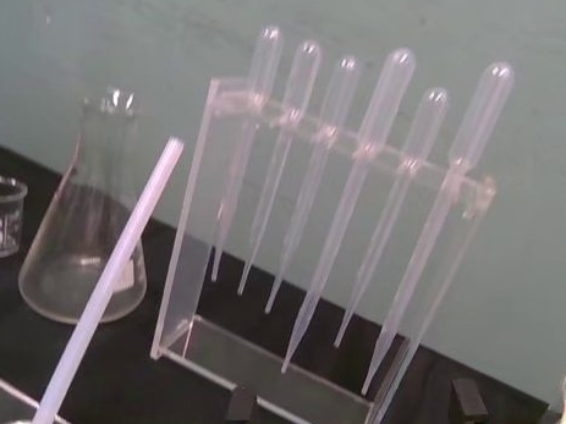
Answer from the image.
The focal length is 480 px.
Say the depth of the spot at (449,94). Roughly is fine.
60cm.
How far back from the lens is the spot at (329,60)? Roughly is fine.
66cm.
Distance from the spot at (449,94) to the spot at (344,395)? Roughly is fine.
42cm.
need distance the spot at (191,236) to the spot at (164,117)
Roughly is fine.
53cm.
What distance is the spot at (191,236) from the camera at? Roughly is fine.
30cm.
Distance from the spot at (125,307) to the spot at (329,60)? Roughly is fine.
44cm.
